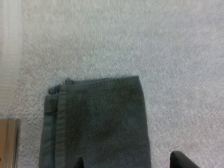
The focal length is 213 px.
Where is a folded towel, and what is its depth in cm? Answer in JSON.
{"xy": [98, 122], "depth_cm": 28.3}
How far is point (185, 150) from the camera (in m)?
0.311
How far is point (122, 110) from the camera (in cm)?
29.0
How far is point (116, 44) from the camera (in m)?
0.321
